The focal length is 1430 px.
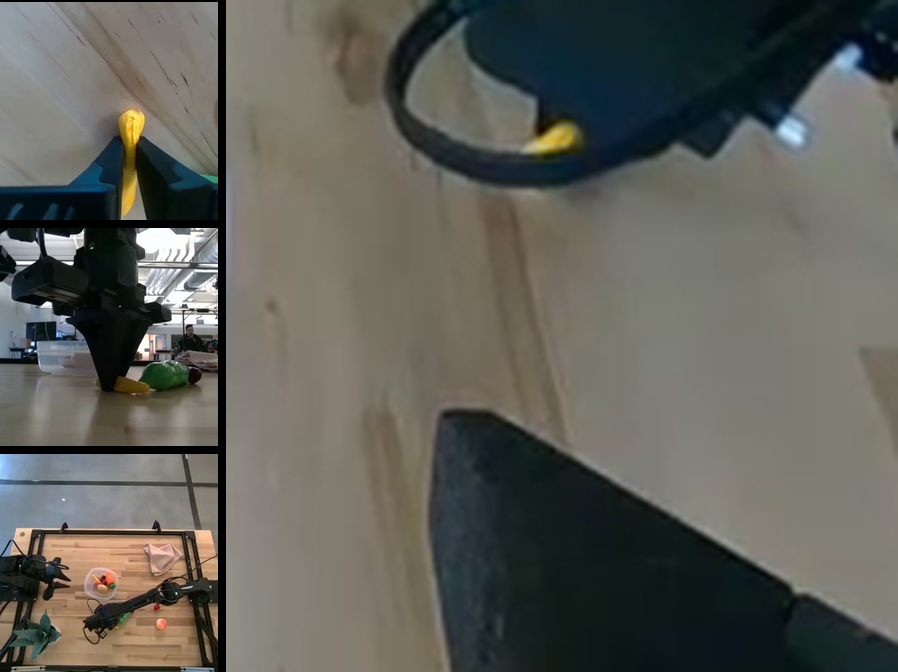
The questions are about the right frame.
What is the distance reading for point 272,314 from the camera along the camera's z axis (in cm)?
34.3

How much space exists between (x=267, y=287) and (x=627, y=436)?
94mm

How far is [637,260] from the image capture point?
392mm

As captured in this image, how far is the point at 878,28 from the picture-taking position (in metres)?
0.276

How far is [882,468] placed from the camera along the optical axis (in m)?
0.384

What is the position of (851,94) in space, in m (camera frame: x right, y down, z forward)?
(0.082, -0.072, 0.455)

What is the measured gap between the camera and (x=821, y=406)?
38.8cm

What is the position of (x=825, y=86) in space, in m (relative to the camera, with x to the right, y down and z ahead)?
(0.074, -0.075, 0.453)

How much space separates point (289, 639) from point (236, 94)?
0.152m

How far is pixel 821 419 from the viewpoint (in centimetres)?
38.5

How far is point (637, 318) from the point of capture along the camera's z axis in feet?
1.254

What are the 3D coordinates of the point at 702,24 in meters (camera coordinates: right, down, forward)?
(0.025, -0.059, 0.280)

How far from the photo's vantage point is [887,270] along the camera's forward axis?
42.0 cm

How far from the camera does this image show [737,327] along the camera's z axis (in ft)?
1.285
